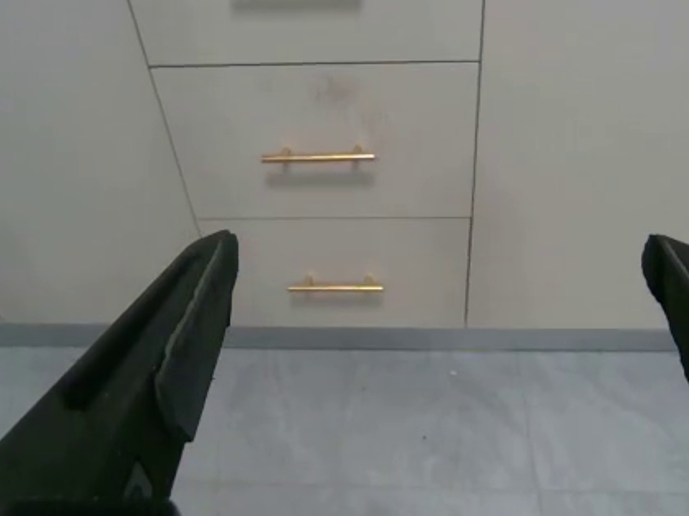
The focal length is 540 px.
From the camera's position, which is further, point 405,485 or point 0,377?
point 0,377

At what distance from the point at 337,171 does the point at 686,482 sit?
690mm

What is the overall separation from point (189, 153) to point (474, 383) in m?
0.592

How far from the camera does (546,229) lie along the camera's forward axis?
80.2 centimetres

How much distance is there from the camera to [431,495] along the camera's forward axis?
78.5 cm

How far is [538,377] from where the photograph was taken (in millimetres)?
913

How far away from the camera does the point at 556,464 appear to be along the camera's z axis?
78.7cm

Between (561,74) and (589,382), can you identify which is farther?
(589,382)

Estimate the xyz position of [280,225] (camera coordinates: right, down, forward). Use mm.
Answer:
(-98, -50, 850)

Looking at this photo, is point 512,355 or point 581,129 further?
point 512,355

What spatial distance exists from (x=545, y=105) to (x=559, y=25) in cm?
10.2

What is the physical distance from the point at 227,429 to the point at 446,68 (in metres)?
0.670

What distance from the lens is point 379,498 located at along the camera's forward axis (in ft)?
2.611

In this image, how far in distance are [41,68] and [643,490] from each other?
101.2 cm

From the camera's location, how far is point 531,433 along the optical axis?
2.727ft

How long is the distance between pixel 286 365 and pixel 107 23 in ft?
2.004

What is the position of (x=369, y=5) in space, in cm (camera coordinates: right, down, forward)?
(2.9, -29.5, 62.7)

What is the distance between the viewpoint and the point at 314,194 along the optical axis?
2.636 ft

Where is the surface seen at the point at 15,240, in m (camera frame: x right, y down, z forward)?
(-0.537, -0.028, 0.942)

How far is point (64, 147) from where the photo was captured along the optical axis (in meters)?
0.807

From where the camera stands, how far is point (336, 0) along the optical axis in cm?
62.8
